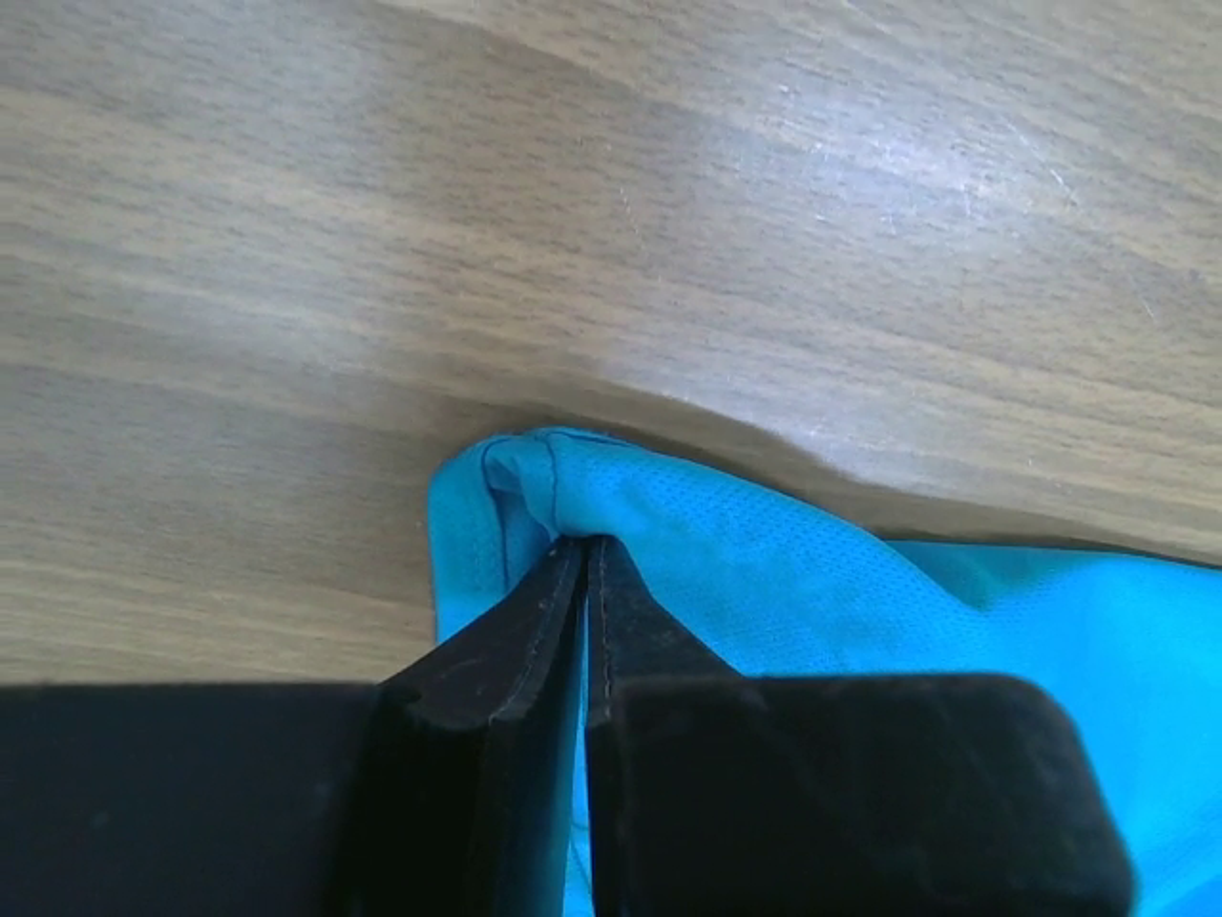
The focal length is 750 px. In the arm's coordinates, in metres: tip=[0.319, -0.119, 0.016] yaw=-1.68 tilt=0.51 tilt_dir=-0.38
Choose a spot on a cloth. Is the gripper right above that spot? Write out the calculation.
Cloth: pixel (791, 591)
Where the gripper would land: (585, 545)
Offset right in the image ≈ 0.041 m
Offset up in the image ≈ -0.010 m
Image right, in the arm's axes = (cos(yaw), sin(yaw)) = (cos(-1.68), sin(-1.68)) = (-0.109, -0.994)
Image up, in the arm's axes = (-sin(yaw), cos(yaw)) = (0.994, -0.109)
Move = offset right × image right + offset up × image up = 0.041 × (-0.109, -0.994) + (-0.010) × (0.994, -0.109) = (-0.014, -0.040) m
Goal = tip + move = (0.319, -0.119) + (-0.014, -0.040) = (0.305, -0.159) m
Distance to move = √((-0.014)² + (-0.040)²) = 0.042 m
Lined up (within 0.02 m)? 0.042 ≥ 0.02, so no
